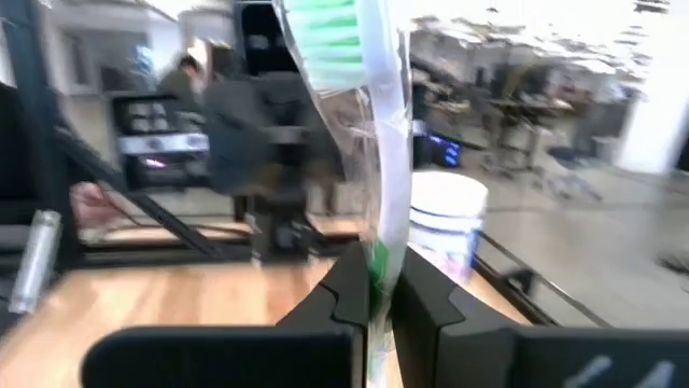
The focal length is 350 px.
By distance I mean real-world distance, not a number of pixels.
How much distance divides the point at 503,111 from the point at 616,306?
10.729 feet

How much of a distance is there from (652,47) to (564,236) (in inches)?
123.80

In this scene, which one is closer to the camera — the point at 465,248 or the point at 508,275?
the point at 465,248

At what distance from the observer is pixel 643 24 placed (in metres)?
4.380

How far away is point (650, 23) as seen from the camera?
4328 millimetres

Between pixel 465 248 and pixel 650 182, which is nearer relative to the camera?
pixel 465 248

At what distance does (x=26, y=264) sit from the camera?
0.516m

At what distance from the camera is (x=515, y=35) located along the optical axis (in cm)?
506.8

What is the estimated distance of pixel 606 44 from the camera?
4.616m

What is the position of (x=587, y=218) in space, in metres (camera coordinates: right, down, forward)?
(2.521, 0.235, 3.603)

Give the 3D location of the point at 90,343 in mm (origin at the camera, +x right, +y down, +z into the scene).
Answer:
(-323, 188, 443)

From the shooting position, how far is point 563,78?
14.917 feet

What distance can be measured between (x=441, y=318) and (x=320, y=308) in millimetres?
22

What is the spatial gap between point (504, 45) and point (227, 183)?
230.25 inches

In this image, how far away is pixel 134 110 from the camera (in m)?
0.209

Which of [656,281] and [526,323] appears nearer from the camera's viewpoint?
[526,323]

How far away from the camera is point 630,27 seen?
4460mm

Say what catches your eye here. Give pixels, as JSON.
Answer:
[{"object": "green toothbrush", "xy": [350, 65]}]
